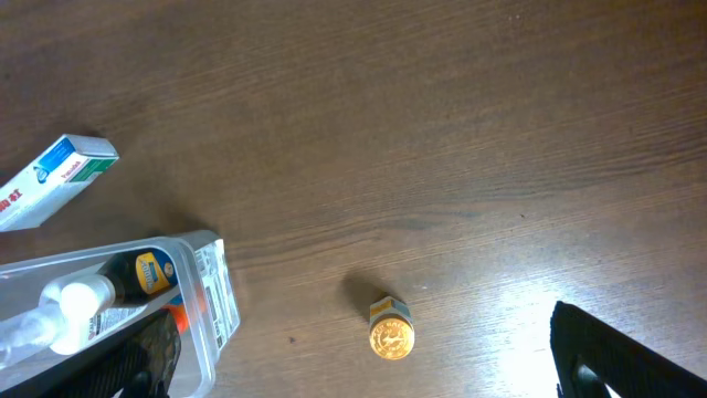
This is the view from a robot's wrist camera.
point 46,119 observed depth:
367 millimetres
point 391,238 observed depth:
357 millimetres
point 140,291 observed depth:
309 millimetres
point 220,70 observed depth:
352 millimetres
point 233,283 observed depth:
371 millimetres
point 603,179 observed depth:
340 millimetres
